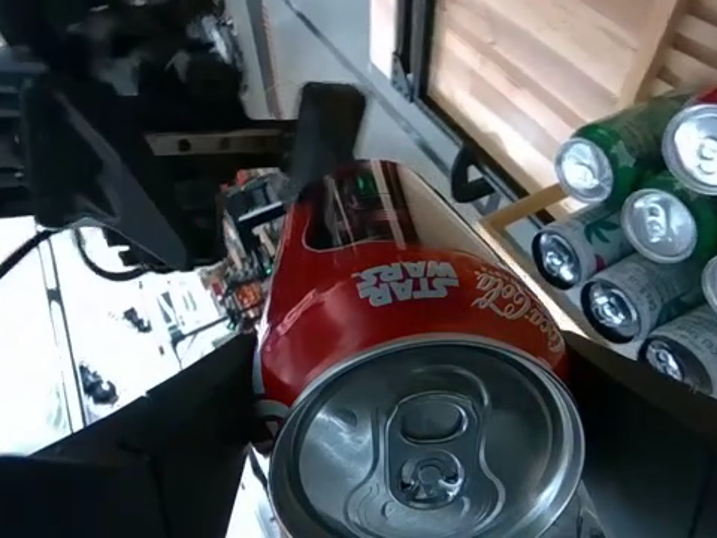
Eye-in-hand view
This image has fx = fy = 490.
Input: Please report how much more distance separates the camera from the surface at (311, 51) than from the surface at (643, 437). Tell me briefly.
Output: 3400 millimeters, approximately.
Input: Tell me the distance from the camera to the surface at (284, 478). Tell me briefly.
Output: 83 millimeters.
Input: Compare the depth of the surface at (271, 374) and the surface at (165, 320); which is closer to the camera? Tell me briefly.
Output: The surface at (271, 374) is closer to the camera.
Input: Depth reading at the surface at (459, 413)? Tell me briefly.
Output: Estimated at 81 millimeters.
Input: Report the depth value at the surface at (59, 268). Tell me briefly.
Output: It's 3526 millimeters away.
